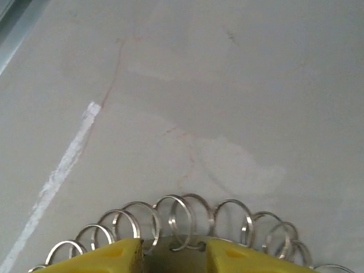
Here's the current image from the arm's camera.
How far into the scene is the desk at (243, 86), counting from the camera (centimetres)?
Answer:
about 14.3 centimetres
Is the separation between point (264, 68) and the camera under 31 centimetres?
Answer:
yes
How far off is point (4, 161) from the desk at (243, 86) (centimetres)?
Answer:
about 12.0 centimetres
